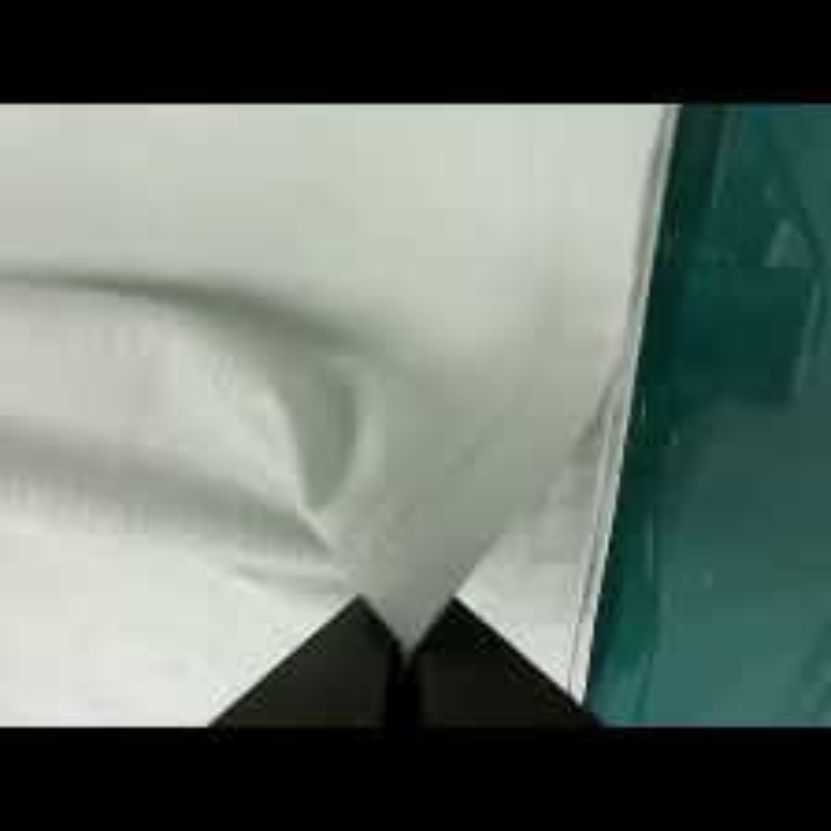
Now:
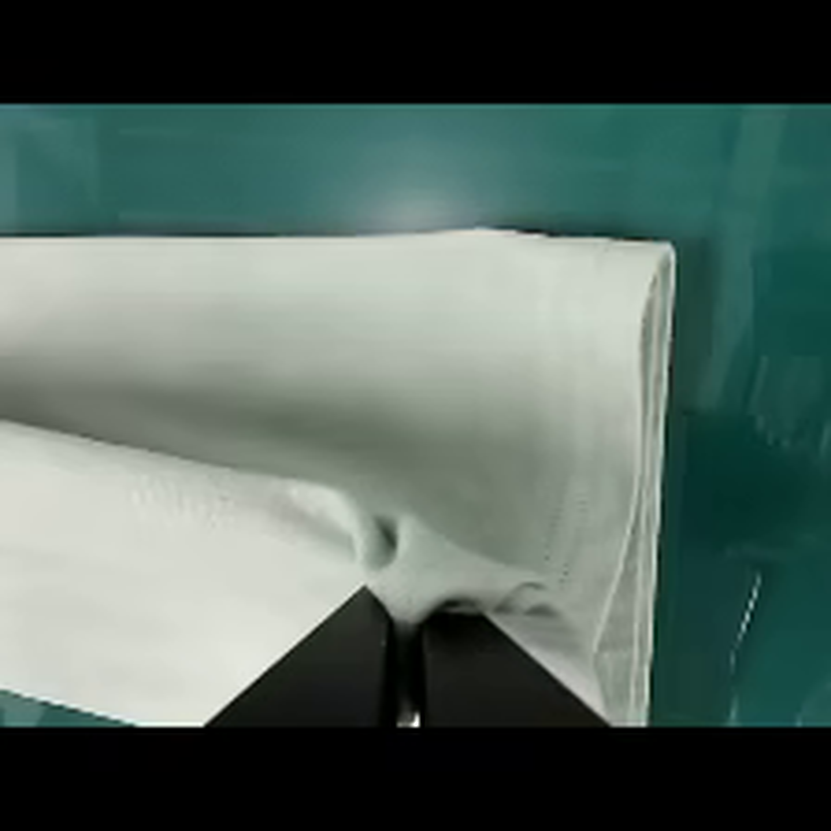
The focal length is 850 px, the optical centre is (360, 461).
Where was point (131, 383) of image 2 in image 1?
out of view
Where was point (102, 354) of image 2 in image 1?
out of view
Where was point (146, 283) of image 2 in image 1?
out of view
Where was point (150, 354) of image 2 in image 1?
out of view
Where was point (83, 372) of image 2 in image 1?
out of view
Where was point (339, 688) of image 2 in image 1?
on the gripper
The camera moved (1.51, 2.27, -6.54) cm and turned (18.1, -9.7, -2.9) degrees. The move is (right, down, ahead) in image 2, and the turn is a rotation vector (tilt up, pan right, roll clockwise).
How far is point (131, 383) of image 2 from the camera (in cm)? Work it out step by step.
Same point in image 1: out of view, so can't triangulate
Estimated depth ≈ 22.9 cm
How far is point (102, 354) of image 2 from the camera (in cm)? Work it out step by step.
Same point in image 1: out of view, so can't triangulate
Estimated depth ≈ 23.2 cm
